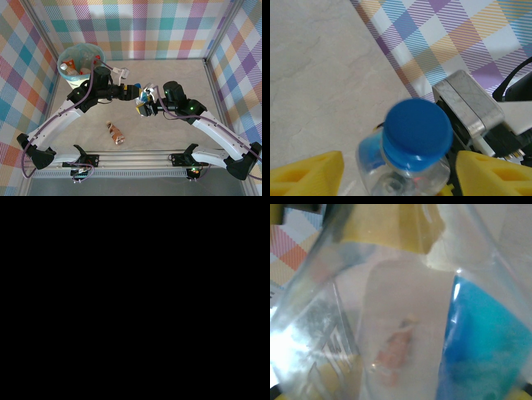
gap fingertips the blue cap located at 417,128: 0.033m
